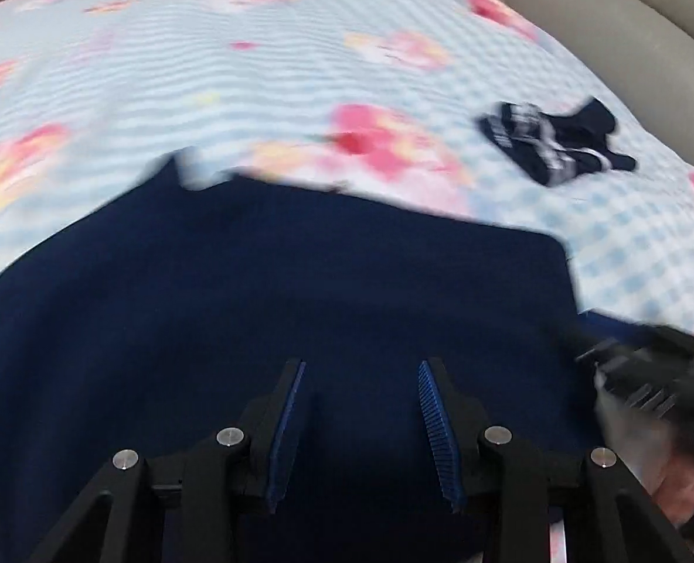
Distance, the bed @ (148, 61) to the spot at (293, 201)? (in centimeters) 29.9
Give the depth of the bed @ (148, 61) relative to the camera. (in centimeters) 31.9
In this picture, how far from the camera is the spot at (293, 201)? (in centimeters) 23.0
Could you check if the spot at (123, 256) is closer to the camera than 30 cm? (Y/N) Y.
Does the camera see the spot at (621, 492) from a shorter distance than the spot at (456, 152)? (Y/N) Y.
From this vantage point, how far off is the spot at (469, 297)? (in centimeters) 20.1
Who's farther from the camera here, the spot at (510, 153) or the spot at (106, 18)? spot at (106, 18)
